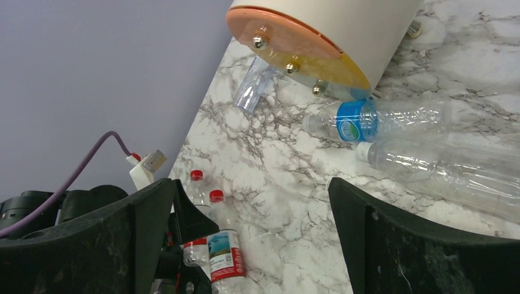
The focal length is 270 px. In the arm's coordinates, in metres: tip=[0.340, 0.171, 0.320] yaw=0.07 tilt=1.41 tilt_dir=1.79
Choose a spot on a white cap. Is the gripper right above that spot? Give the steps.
White cap: pixel (363, 146)
Going straight down, the gripper lands at: (408, 238)
Offset right in the image ≈ -0.016 m
Offset up in the image ≈ 0.126 m
Image right, in the arm's axes = (cos(yaw), sin(yaw)) = (cos(0.07), sin(0.07)) = (0.998, 0.070)
Image up, in the arm's axes = (-sin(yaw), cos(yaw)) = (-0.070, 0.998)
Move = offset right · image right + offset up · image up = -0.016 · (0.998, 0.070) + 0.126 · (-0.070, 0.998) = (-0.025, 0.125) m
Goal = tip + move = (0.340, 0.171) + (-0.025, 0.125) = (0.315, 0.296) m
Length of the move = √((-0.025)² + 0.125²) = 0.127 m
Lined up (within 0.02 m)? 0.127 ≥ 0.02, so no
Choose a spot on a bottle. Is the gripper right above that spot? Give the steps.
Bottle: pixel (468, 176)
Going straight down, the gripper lands at: (408, 238)
Offset right in the image ≈ 0.089 m
Offset up in the image ≈ 0.065 m
Image right, in the arm's axes = (cos(yaw), sin(yaw)) = (cos(0.07), sin(0.07)) = (0.998, 0.070)
Image up, in the arm's axes = (-sin(yaw), cos(yaw)) = (-0.070, 0.998)
Move = offset right · image right + offset up · image up = 0.089 · (0.998, 0.070) + 0.065 · (-0.070, 0.998) = (0.084, 0.071) m
Goal = tip + move = (0.340, 0.171) + (0.084, 0.071) = (0.424, 0.242) m
Length of the move = √(0.084² + 0.071²) = 0.110 m
Lined up (within 0.02 m)? 0.110 ≥ 0.02, so no
